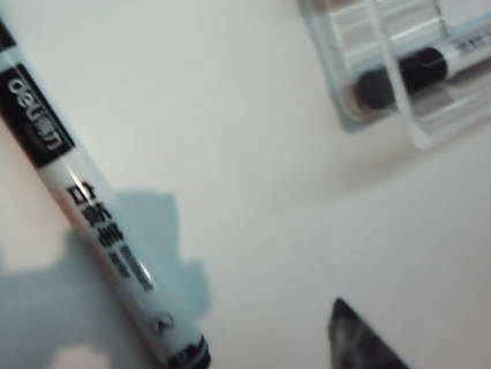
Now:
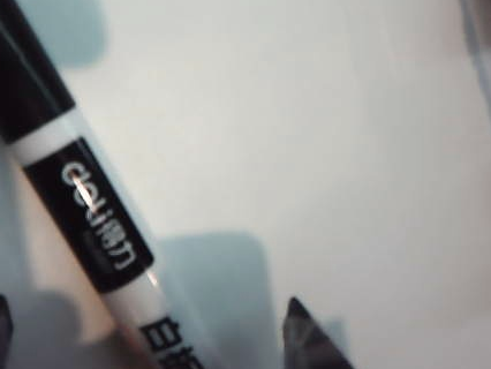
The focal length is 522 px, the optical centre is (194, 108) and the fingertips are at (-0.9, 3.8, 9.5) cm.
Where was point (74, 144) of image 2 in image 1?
[15, 68]
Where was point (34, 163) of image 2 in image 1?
out of view
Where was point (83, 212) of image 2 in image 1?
[24, 111]
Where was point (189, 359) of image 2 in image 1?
[101, 210]
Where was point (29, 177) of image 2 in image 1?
out of view
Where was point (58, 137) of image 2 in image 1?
[3, 64]
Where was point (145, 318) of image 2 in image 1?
[70, 182]
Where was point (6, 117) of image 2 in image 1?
out of view
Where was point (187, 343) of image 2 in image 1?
[99, 199]
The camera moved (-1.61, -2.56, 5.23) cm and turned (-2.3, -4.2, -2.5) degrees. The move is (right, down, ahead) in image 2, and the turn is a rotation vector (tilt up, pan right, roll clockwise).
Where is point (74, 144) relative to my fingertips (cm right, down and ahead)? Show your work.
In image 1: (15, 68)
Lens distortion: small
Corrected for the turn = (15, 68) rotated by (2.3, 4.2, 2.5) degrees = (58, 41)
Shift in y = 41 − 144 = -103 px
Pixels from centre = 41 − 108 = -67 px
Depth = (focal length × move down − pixels from centre × move ahead) / shift = (522 × (-2.56) − (-67) × 5.23) / (-103) = (-1336.32 − (-350.41)) / (-103) = -985.91 / (-103) = 9.6 cm
Right of the camera = (x − centre x) × depth / focal length = (74 − 194) × 9.6 / 522 = -2.2 cm
Down from the camera = (y − centre y) × depth / focal length = (144 − 108) × 9.6 / 522 = 0.7 cm
Offset = (right, down, depth) − fingertips = (-2.2, 0.7, 9.6) − (-0.9, 3.8, 9.5) = (-1.3, -3.1, 0.1) cm
If I closed now, would that point be between the fingertips? no
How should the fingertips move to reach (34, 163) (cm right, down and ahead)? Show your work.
In image 1: out of view, so can't triangulate
Depth ≈ 9.4 cm
Right of the camera = (x − centre x) × depth / focal length = (34 − 194) × 9.4 / 522 = -2.9 cm
Down from the camera = (y − centre y) × depth / focal length = (163 − 108) × 9.4 / 522 = 1.0 cm
Offset = (right, down, depth) − fingertips = (-2.9, 1.0, 9.4) − (-0.9, 3.8, 9.5) = (-2.0, -2.8, -0.1) cm
If I closed now, would that point be between the fingertips? no
